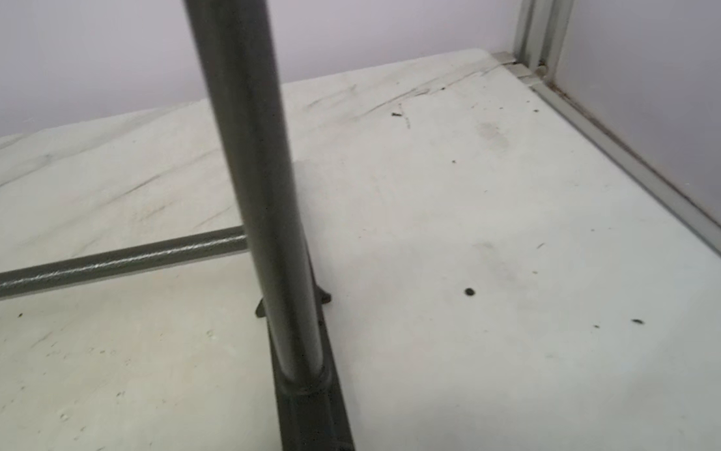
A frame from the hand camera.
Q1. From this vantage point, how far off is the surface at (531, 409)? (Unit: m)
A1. roughly 0.187 meters

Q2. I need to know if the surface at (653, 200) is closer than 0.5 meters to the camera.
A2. yes

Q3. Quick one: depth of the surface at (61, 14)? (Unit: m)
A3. roughly 0.347 meters

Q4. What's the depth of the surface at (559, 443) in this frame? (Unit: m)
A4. roughly 0.178 meters

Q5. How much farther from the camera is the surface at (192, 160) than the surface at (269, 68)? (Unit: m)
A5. roughly 0.233 meters

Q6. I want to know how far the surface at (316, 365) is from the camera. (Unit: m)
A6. roughly 0.158 meters

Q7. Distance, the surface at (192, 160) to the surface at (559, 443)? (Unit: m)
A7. roughly 0.282 meters

